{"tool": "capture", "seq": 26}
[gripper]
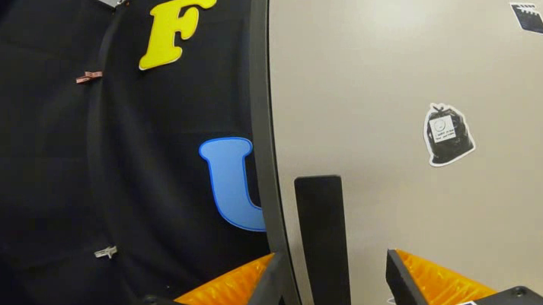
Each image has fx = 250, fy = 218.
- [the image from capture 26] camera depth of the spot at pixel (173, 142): 66 cm
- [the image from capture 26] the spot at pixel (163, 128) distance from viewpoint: 66 cm
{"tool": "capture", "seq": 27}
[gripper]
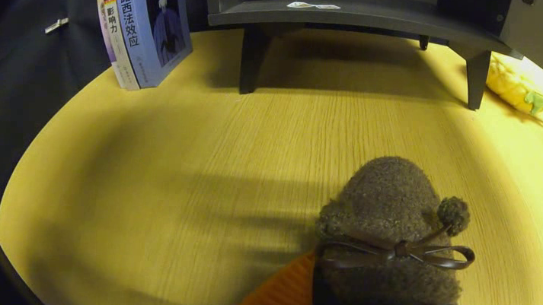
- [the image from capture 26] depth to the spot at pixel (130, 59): 65 cm
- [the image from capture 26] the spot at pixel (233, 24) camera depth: 60 cm
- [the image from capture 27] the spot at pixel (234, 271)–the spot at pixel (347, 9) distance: 28 cm
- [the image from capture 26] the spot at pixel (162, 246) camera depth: 68 cm
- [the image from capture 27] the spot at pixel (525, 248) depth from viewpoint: 12 cm
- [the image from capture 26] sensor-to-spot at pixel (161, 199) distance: 67 cm
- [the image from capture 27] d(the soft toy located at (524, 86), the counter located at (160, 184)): 48 cm
